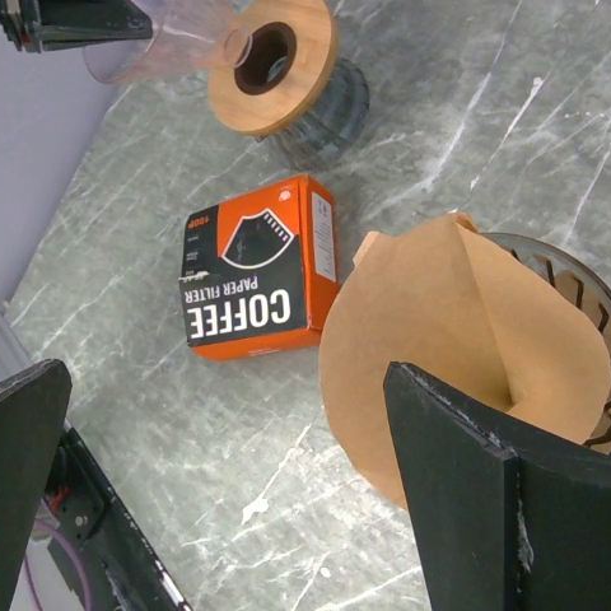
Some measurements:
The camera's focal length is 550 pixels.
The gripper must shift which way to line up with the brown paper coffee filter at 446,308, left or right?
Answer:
right
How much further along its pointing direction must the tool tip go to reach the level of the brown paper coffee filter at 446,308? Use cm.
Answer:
7.1
